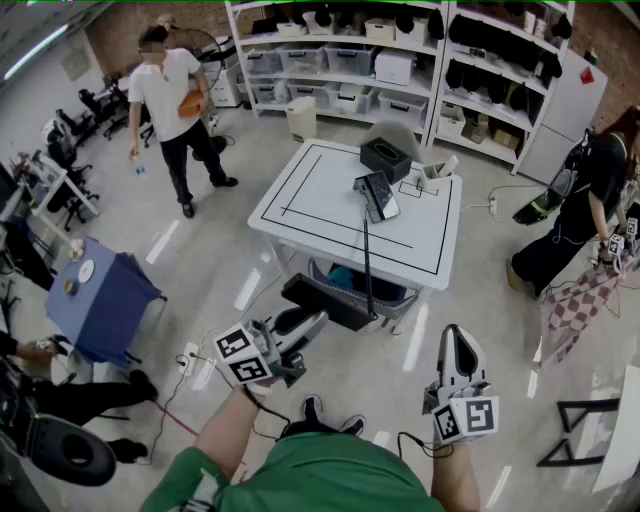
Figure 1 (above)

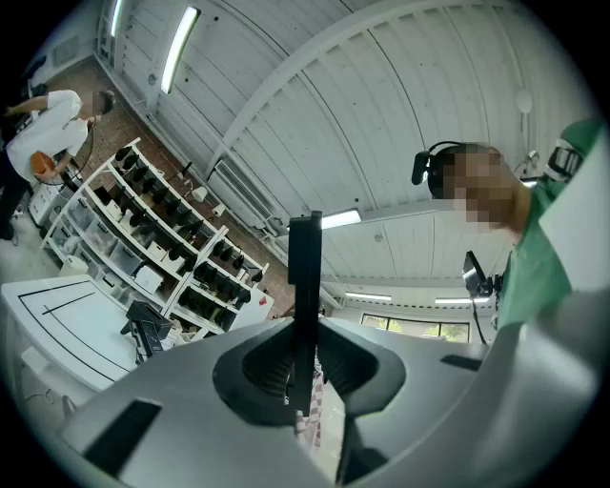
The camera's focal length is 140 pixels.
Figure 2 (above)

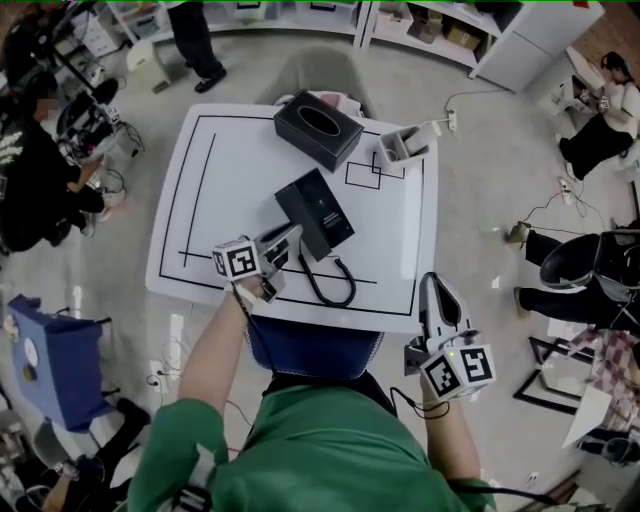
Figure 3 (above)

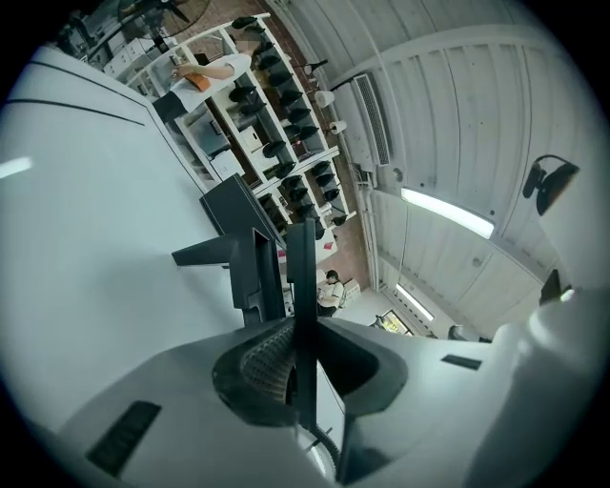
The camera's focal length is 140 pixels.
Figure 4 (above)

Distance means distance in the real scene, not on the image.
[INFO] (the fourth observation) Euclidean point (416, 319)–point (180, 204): 18 feet
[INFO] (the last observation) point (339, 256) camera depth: 12 feet
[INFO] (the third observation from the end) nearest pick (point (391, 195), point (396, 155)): point (396, 155)
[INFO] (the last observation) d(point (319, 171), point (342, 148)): 4 feet
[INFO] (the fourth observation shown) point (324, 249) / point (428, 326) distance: 14 feet
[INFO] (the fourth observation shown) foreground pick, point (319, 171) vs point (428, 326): point (319, 171)
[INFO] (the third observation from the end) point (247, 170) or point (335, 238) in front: point (247, 170)
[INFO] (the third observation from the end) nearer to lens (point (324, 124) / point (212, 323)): point (324, 124)
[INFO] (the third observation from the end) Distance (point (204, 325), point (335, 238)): 9 feet
